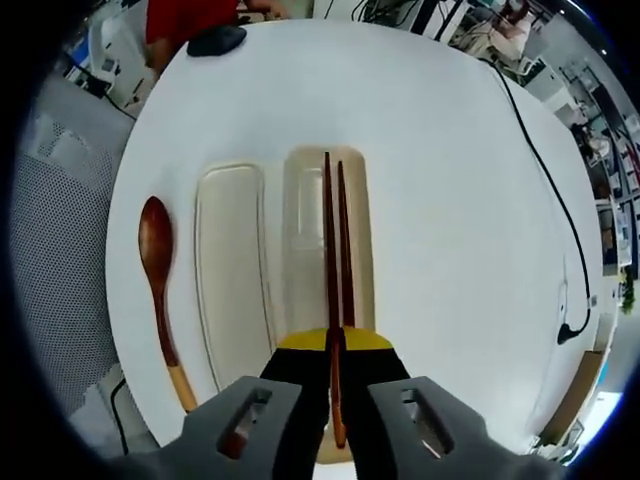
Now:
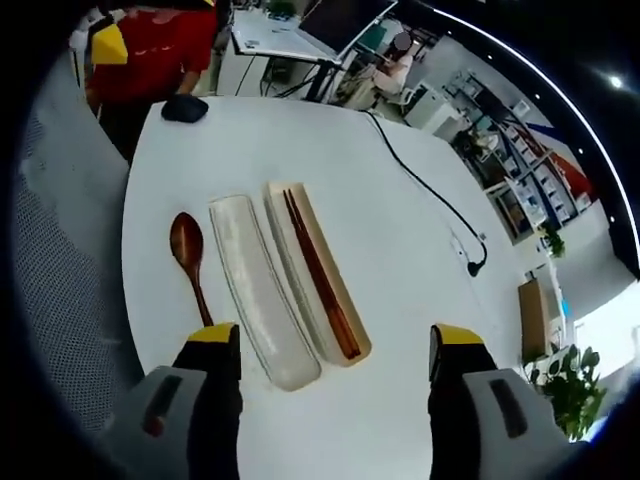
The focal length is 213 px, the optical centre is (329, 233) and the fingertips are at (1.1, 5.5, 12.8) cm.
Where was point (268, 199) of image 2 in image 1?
[293, 174]
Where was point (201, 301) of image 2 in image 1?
[161, 322]
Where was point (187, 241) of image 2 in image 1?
[156, 235]
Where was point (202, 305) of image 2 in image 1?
[164, 325]
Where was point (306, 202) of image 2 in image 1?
[361, 184]
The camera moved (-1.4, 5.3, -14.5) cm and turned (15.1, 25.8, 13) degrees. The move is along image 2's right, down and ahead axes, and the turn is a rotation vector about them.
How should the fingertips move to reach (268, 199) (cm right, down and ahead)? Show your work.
In image 1: (293, 174)
Lens distortion: small
With the camera's turn undone = (293, 174) rotated by (-15.1, -25.8, -13) degrees = (173, 249)
Disparity in x = 173 - 268 = -95 px
Pixels from centre = 173 - 329 = -156 px
Depth = (focal length * move right - pixels from centre * move ahead) / disparity = (213 * (-1.4) - (-156) * (-14.5)) / (-95) = (-298.2 - 2262) / (-95) = -2560.2 / (-95) = 26.9 cm
Right of the camera ≈ -8.1 cm
Down from the camera ≈ -4.5 cm
Offset = (right, down, depth) - fingertips = (-8.1, -4.5, 26.9) - (1.1, 5.5, 12.8) = (-9.2, -10.0, 14.1) cm
Between the fingers? no
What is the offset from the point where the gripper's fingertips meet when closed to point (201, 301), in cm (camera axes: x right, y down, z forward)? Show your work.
In image 1: (161, 322)
Lens distortion: too large to triangulate
Depth ≈ 17.7 cm
Right of the camera ≈ -12.8 cm
Down from the camera ≈ 6.8 cm
Offset = (right, down, depth) - fingertips = (-12.8, 6.8, 17.7) - (1.1, 5.5, 12.8) = (-13.9, 1.3, 4.9) cm
Between the fingers? no
